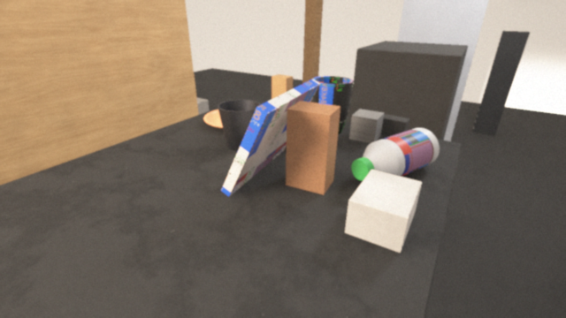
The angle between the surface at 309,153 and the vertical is 0 deg.
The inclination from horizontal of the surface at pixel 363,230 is 90 deg.
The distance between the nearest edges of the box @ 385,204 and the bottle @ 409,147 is 12 mm.
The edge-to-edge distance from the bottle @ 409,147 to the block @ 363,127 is 65 mm.
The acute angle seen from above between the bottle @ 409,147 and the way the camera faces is 55 deg.
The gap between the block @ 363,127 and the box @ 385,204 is 197 mm.
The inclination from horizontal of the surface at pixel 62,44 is 90 deg.
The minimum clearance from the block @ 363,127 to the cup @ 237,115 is 177 mm.
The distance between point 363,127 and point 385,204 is 284 mm.
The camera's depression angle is 26 deg.
